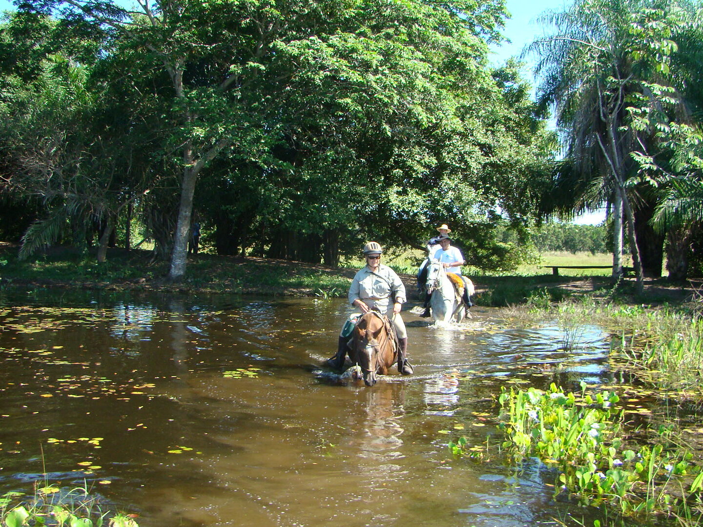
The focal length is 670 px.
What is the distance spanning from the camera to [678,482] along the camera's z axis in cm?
539

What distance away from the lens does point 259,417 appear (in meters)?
7.25

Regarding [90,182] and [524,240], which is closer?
[90,182]

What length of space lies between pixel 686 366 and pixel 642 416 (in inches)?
77.0

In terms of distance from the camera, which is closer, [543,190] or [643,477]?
[643,477]

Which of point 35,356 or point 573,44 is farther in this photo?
point 573,44

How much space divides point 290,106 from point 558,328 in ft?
38.0

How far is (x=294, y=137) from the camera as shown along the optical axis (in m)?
23.5

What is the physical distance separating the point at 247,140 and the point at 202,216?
12.8 metres

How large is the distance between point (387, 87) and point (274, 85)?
386 cm

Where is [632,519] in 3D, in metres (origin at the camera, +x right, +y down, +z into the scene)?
(2.01, 1.83, 4.83)

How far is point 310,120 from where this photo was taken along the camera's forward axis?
21412 mm

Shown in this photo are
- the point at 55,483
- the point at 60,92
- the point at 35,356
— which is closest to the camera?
the point at 55,483

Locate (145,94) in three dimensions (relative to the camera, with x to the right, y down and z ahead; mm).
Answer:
(-7414, -6062, 24110)

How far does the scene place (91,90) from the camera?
73.3ft

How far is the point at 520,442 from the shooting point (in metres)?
6.11

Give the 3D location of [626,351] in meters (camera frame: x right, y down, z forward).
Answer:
(4.46, 1.42, 10.97)

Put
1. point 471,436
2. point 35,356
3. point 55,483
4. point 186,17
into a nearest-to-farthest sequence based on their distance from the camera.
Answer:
point 55,483 < point 471,436 < point 35,356 < point 186,17

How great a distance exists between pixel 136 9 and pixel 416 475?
21.3 meters

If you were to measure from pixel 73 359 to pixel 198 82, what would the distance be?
17.4m

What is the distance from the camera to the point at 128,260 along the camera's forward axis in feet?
86.3

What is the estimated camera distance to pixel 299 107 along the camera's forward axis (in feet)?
70.5

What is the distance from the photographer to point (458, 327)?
550 inches
